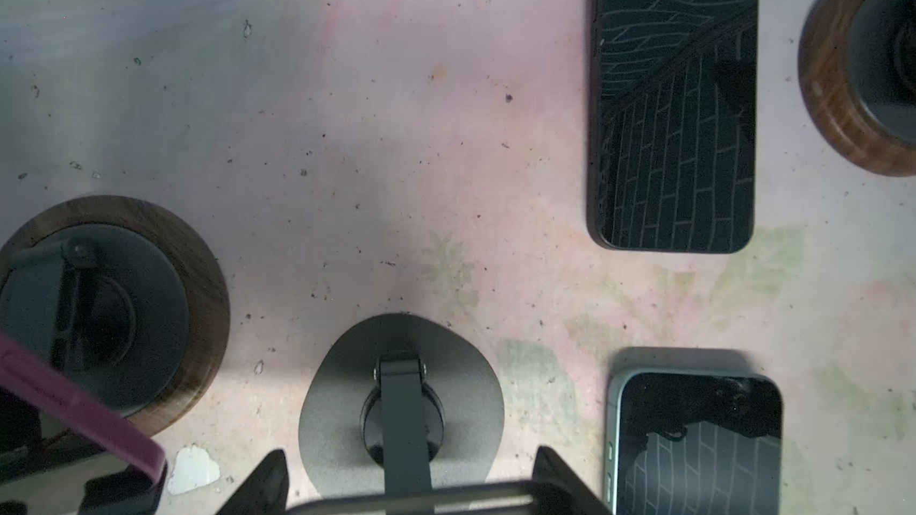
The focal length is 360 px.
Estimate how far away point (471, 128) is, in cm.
16.0
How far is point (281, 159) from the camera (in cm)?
15.5
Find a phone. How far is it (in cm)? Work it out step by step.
Position in the image: (695, 425)
Opposite edges: (605, 456), (779, 462)
Size in pixels = sqrt((779 - 605)^2 + (462 - 456)^2) = 174 px
Physical size ≈ 7.6 cm
Distance = focal length * physical size / size in pixels = 360 * 7.6 / 174 = 15.7 cm
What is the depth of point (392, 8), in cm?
16.0
